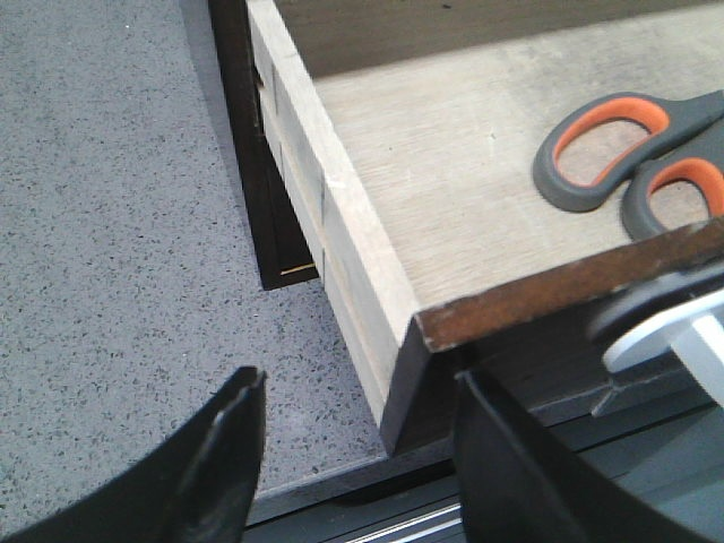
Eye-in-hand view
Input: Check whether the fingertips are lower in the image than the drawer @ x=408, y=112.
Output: yes
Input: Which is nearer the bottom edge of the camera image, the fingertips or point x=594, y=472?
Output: point x=594, y=472
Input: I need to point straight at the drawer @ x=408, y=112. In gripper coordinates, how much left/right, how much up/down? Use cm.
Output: right by 2.2, then up by 4.3
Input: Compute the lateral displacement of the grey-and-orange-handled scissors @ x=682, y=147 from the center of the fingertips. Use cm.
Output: right by 13.0
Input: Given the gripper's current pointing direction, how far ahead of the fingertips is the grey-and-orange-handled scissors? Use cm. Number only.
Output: 12.5
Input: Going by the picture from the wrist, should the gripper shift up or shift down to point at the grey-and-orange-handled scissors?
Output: up
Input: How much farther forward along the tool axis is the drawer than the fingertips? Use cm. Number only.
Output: 14.6
